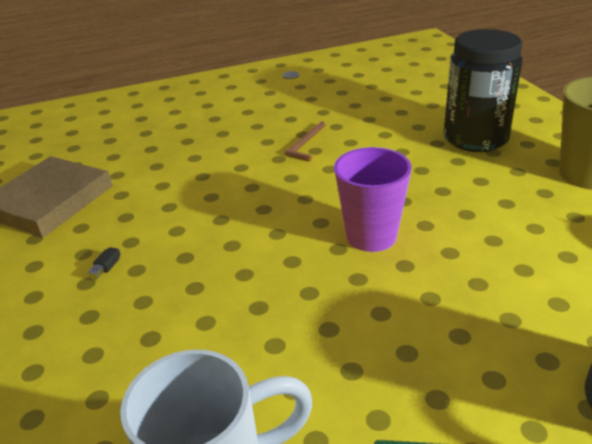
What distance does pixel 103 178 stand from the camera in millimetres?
643

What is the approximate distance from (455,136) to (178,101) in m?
0.381

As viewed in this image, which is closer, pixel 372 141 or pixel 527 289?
pixel 527 289

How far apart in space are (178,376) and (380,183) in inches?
10.83

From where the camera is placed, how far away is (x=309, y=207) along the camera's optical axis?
60.3cm

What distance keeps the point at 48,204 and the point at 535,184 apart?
0.489 m

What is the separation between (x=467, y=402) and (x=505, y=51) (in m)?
0.361

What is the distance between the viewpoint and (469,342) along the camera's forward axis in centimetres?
44.9

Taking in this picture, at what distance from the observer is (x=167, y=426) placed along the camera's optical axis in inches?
14.73

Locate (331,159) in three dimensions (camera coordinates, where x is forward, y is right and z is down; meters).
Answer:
(0.676, 0.040, -0.070)

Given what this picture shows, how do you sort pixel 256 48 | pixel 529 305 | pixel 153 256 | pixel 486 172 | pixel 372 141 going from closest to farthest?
pixel 529 305
pixel 153 256
pixel 486 172
pixel 372 141
pixel 256 48

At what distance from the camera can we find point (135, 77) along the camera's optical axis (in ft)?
8.455

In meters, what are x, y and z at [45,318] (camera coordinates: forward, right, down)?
(0.498, -0.206, 0.080)

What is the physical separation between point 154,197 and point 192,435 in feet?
1.001

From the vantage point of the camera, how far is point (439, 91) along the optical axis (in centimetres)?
80.2

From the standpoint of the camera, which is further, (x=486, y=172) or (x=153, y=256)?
(x=486, y=172)

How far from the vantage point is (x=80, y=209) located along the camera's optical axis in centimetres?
62.3

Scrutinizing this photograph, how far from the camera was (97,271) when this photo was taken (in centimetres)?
52.9

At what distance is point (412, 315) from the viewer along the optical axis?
1.558 feet

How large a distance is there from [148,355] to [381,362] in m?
0.175

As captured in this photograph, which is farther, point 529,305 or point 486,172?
point 486,172

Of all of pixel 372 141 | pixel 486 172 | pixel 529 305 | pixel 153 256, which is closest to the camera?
pixel 529 305

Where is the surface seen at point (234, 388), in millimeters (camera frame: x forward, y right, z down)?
(354, -36, 97)
